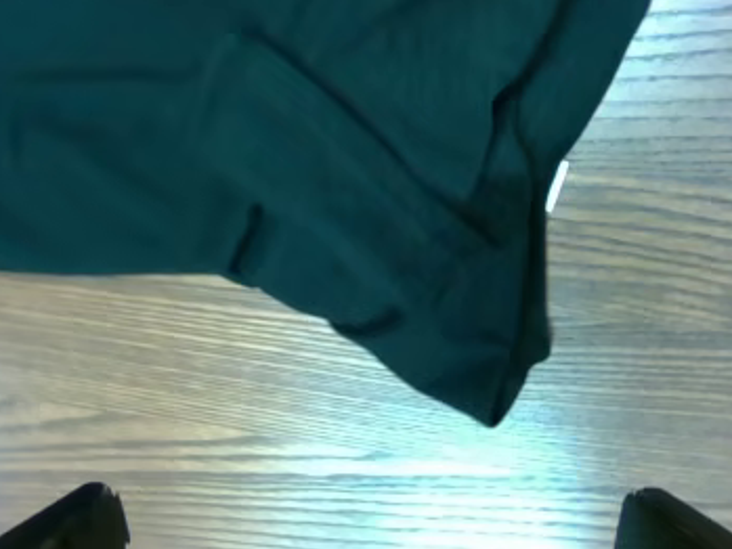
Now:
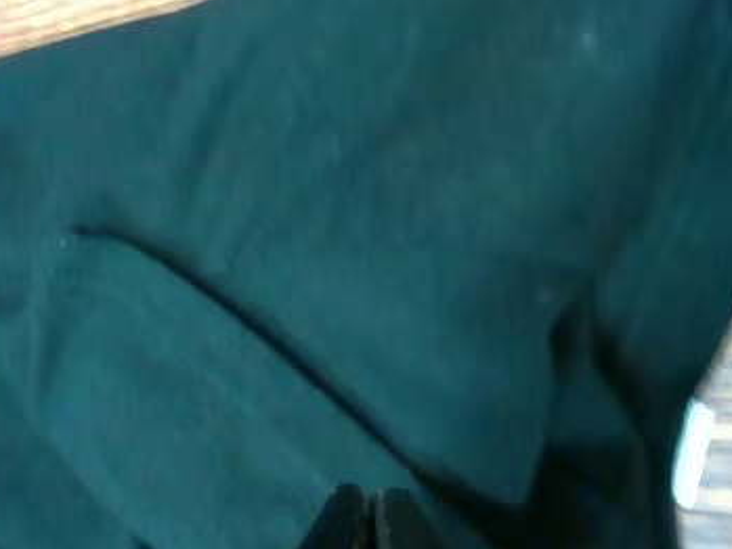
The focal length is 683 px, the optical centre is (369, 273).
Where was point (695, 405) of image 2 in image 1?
[563, 162]
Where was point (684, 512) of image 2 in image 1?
[548, 217]
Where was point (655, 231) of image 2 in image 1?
[554, 64]
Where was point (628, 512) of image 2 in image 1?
[519, 210]
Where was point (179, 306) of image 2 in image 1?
[287, 82]
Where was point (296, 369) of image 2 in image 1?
[354, 122]
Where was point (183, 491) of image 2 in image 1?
[285, 184]
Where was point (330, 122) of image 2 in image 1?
out of view
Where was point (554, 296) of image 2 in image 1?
[497, 92]
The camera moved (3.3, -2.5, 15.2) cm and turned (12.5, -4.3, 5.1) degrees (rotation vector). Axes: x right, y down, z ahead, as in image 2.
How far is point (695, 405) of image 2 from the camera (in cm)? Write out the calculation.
In image 1: (563, 162)
Lens distortion: small
With the camera's turn undone = (563, 162) rotated by (-12.5, 4.3, -5.1) degrees = (612, 292)
Parallax in y = 292 - 405 = -113 px
Pixels from centre = 292 - 273 = 19 px
Depth = (focal length · move down - pixels from centre · move ahead) / parallax = (683 · (-2.5) - 19 · 15.2) / (-113) = (-1707.5 - 288.8) / (-113) = -1996.3 / (-113) = 17.7 cm
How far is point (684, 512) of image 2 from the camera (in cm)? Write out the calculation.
In image 1: (548, 217)
Lens distortion: small
With the camera's turn undone = (548, 217) rotated by (-12.5, 4.3, -5.1) degrees = (606, 348)
Parallax in y = 348 - 512 = -164 px
Pixels from centre = 348 - 273 = 75 px
Depth = (focal length · move down - pixels from centre · move ahead) / parallax = (683 · (-2.5) - 75 · 15.2) / (-164) = (-1707.5 - 1140) / (-164) = -2847.5 / (-164) = 17.4 cm
